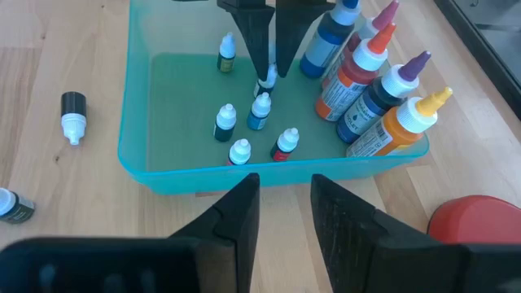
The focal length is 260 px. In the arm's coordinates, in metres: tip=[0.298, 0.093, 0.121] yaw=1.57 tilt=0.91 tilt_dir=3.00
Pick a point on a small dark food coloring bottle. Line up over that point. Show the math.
Small dark food coloring bottle: at (17, 207)
Spot straight below the gripper: (241, 248)
Gap right in the picture ≈ -0.161 m
Gap up in the picture ≈ 0.015 m
Picture right, in the arm's axes = (cos(yaw), sin(yaw)) = (cos(1.57), sin(1.57)) = (0.001, 1.000)
Picture up, in the arm's axes = (-sin(yaw), cos(yaw)) = (-1.000, 0.001)
Move = gap right × picture right + gap up × picture up = -0.161 × (0.001, 1.000) + 0.015 × (-1.000, 0.001) = (-0.015, -0.161) m
Goal = tip + move = (0.298, 0.093) + (-0.015, -0.161) = (0.283, -0.068) m
Distance to move = √((-0.015)² + (-0.161)²) = 0.162 m
Lined up already (within 0.02 m)? 0.162 ≥ 0.02, so no
